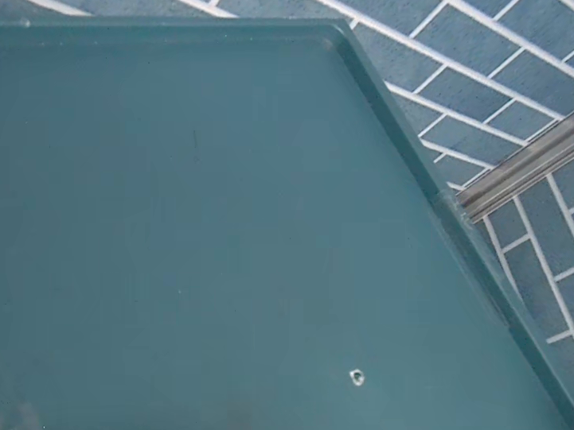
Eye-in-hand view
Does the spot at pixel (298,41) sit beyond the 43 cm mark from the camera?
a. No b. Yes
a
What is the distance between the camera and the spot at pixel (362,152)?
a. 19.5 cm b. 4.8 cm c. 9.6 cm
a
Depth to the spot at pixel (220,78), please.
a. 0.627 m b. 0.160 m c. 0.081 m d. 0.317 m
b
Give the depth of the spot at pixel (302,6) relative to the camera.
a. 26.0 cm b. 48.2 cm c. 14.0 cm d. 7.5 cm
b
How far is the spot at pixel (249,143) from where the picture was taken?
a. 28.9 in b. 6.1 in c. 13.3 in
b
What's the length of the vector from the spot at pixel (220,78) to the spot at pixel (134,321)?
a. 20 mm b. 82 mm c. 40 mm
b
